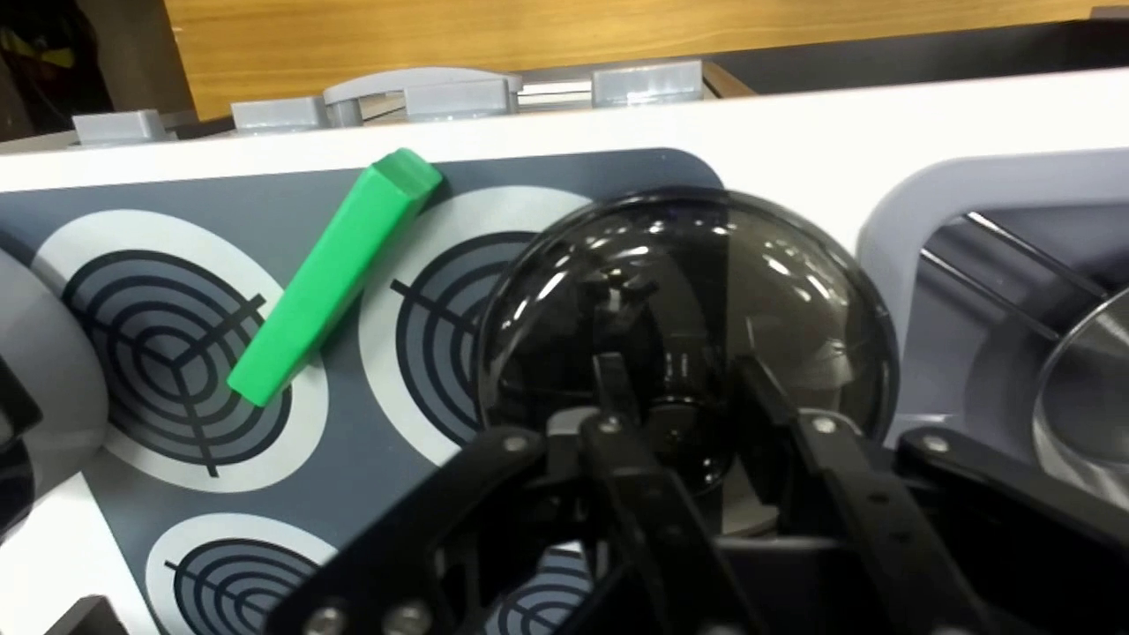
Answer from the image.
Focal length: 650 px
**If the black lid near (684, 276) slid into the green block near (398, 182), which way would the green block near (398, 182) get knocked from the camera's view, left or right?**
left

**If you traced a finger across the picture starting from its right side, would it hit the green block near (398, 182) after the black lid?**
yes

